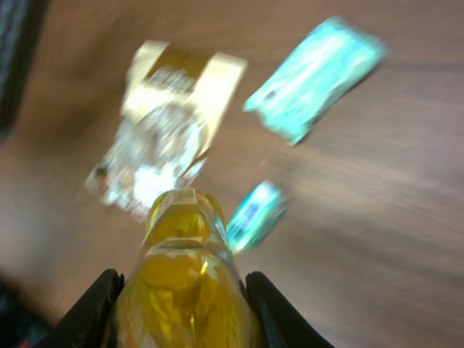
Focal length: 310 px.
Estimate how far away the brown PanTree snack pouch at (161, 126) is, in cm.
40.3
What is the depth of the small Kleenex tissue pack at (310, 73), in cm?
33.4
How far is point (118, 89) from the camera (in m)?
0.477
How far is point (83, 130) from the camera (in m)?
0.501
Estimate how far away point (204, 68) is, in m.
0.392
